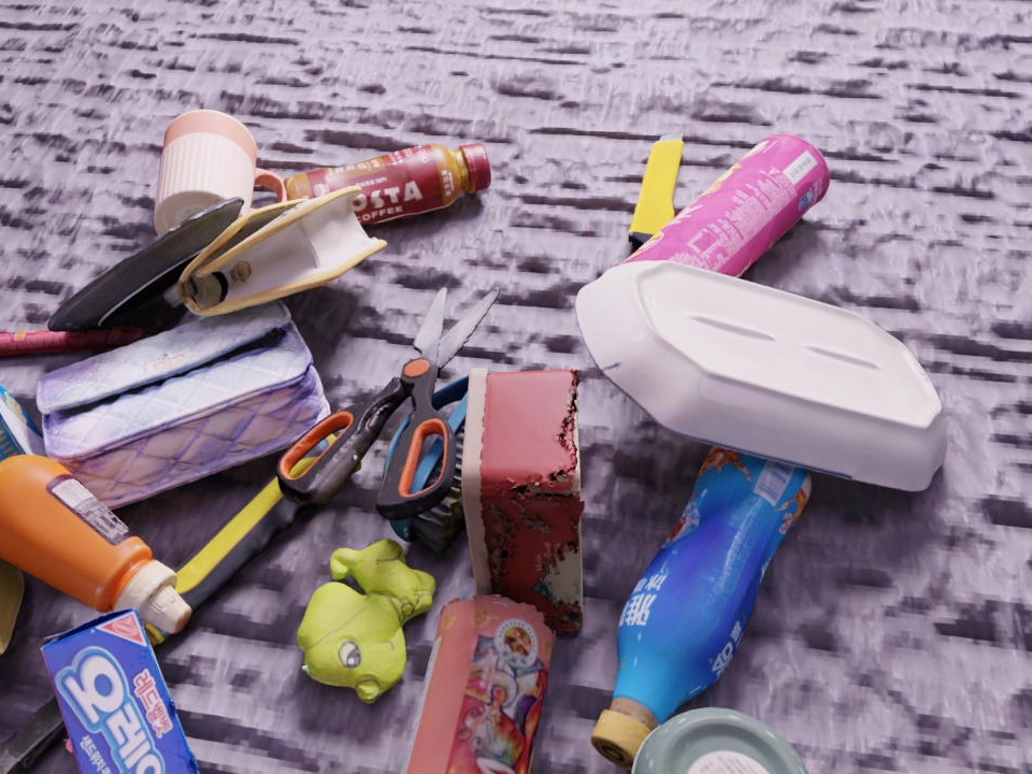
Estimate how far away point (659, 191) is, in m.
0.839
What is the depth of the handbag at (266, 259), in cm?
75.2
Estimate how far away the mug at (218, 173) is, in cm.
86.5
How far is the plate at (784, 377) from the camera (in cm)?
63.2
